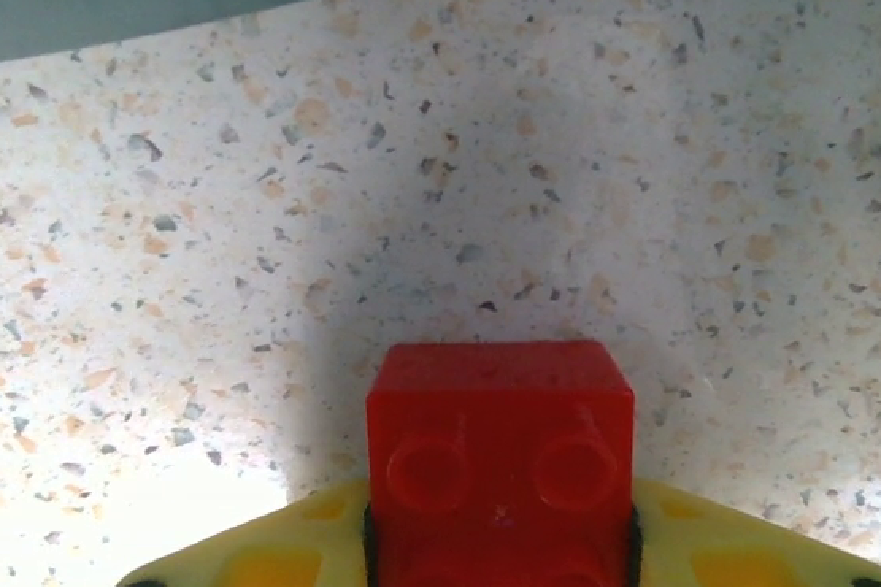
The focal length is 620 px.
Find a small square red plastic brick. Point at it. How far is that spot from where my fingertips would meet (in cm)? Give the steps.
Where the fingertips would meet: pixel (503, 514), depth ≈ 9.3 cm
Small square red plastic brick: pixel (500, 443), depth ≈ 7.3 cm
Forward = object depth − fingertip depth = 7.3 − 9.3 = -2.0 cm
Right of the fingertips ≈ -0.1 cm
Down from the fingertips ≈ -1.6 cm
Distance = √(forward² + right² + down²) = √((-2.0)² + (-0.1)² + (-1.6)²) = 2.6 cm
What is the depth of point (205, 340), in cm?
8.9
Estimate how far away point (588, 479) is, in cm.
7.2
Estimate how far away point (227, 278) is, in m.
0.088
